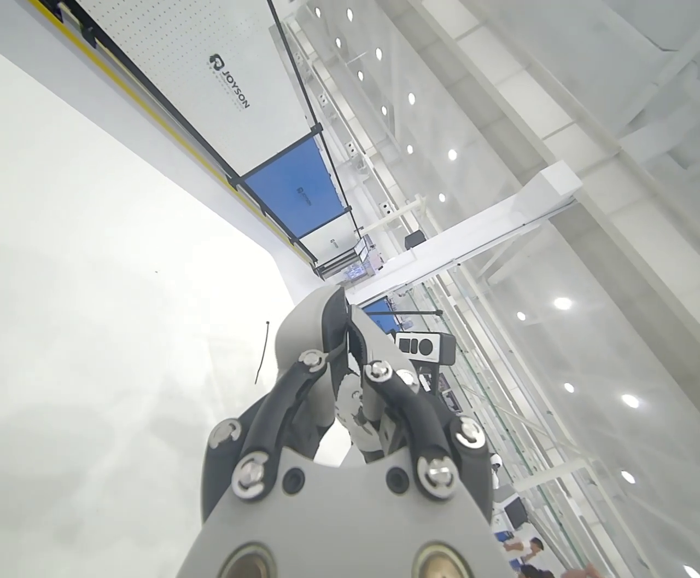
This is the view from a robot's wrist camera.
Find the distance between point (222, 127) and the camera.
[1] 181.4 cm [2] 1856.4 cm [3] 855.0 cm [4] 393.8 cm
[1] 181.4 cm
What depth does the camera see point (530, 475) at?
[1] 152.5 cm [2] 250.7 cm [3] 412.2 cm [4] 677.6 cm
[3] 412.2 cm
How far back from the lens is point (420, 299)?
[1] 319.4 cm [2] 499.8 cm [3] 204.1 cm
[2] 499.8 cm
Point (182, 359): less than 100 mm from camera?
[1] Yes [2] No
[2] No
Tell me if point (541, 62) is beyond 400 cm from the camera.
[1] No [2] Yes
[1] No
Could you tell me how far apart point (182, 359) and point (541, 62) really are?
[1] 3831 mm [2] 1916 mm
[1] 3831 mm
